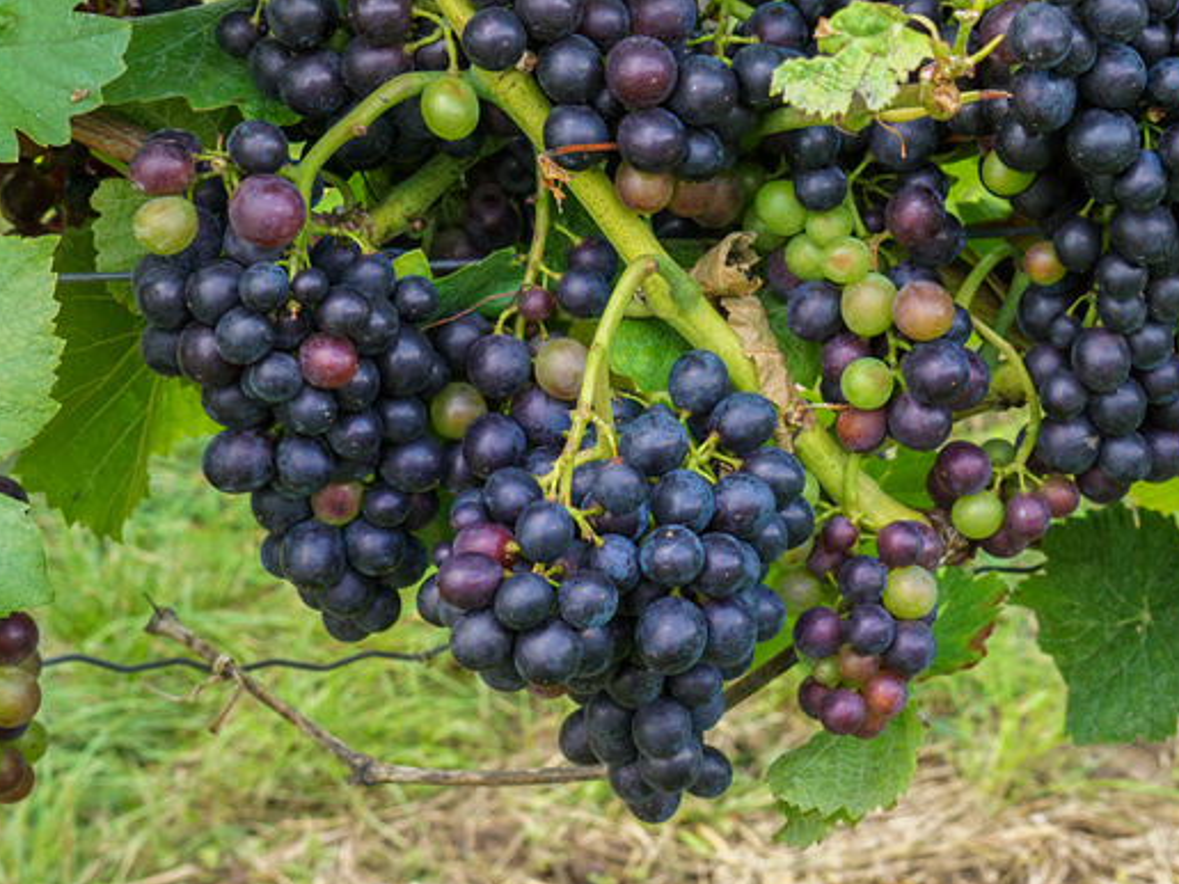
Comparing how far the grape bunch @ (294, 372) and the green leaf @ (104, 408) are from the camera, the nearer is the grape bunch.
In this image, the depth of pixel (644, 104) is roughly 60cm.
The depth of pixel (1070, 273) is 66cm.
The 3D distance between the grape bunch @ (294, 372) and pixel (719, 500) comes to 11cm.
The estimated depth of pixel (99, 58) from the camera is 63cm.
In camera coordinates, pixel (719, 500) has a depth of 59cm.
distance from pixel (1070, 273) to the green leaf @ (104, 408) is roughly 31cm
